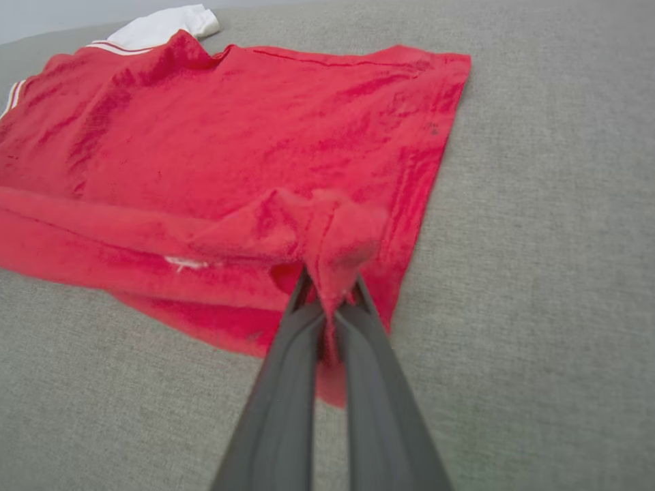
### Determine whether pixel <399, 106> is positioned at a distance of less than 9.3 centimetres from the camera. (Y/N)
N

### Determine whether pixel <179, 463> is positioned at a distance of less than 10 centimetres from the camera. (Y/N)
N

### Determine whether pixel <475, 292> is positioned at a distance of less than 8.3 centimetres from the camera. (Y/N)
N

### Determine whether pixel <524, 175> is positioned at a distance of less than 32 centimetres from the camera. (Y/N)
Y

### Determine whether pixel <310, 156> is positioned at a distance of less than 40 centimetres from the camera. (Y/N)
Y

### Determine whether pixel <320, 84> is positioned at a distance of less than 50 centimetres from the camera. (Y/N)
Y

